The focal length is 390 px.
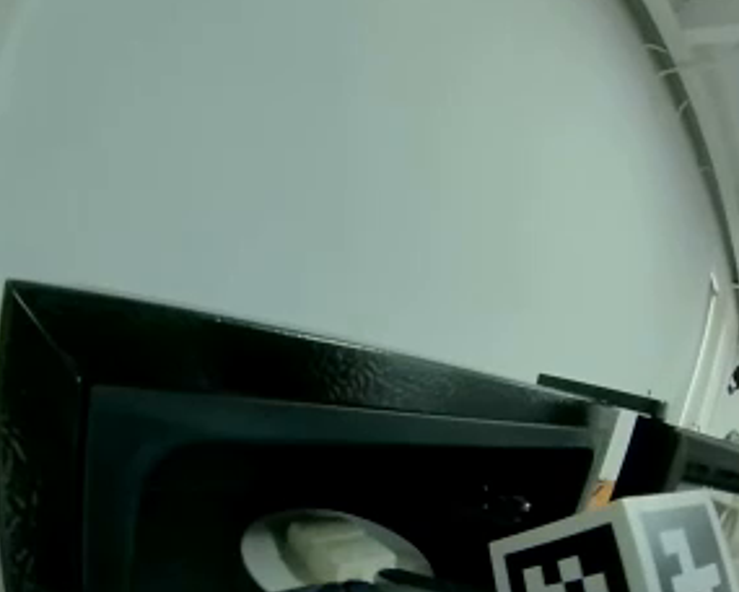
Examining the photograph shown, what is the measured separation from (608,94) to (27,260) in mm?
1659

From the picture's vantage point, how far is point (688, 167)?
74.91 inches

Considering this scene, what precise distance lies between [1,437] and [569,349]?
1.339 meters

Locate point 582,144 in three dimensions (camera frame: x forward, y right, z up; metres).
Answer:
(1.145, 0.643, 0.487)

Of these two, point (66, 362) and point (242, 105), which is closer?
point (66, 362)

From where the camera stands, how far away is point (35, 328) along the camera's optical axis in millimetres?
68

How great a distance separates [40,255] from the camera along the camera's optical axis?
0.409 metres

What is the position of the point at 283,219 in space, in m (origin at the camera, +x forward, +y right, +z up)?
(0.613, -0.131, 0.122)

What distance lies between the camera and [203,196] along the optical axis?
0.538 meters

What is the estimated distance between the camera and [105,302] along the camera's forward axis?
0.254ft

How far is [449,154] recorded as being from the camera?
0.818m

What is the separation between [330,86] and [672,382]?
2.489 metres

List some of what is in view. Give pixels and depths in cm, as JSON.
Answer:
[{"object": "plate", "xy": [273, 551], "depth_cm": 22.1}]

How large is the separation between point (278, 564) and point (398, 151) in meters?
0.698

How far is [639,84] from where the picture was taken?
146.5 cm

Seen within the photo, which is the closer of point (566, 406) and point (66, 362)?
point (66, 362)

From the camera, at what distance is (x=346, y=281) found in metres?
0.686

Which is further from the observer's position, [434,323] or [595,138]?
[595,138]
